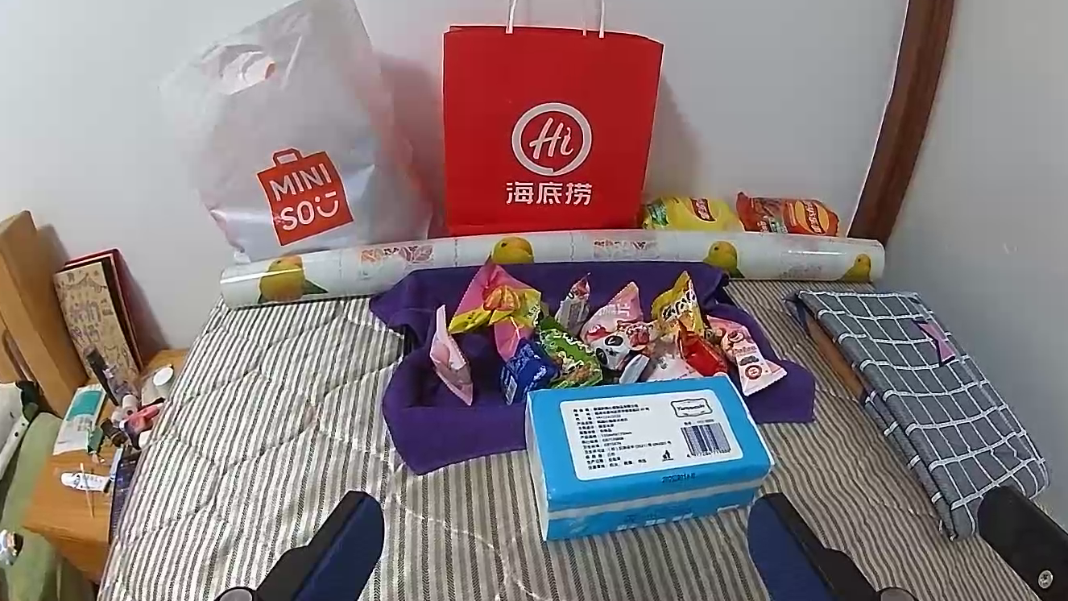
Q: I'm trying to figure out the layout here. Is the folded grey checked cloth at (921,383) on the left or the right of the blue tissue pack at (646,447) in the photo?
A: Right.
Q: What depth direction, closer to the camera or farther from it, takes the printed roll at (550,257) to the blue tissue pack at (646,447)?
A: Closer.
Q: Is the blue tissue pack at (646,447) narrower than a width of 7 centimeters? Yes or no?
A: No.
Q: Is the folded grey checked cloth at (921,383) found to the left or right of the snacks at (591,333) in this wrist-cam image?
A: Right.
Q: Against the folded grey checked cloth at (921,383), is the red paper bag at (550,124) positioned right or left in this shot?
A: Left.
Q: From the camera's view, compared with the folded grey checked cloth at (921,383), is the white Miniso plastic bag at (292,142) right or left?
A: Left.
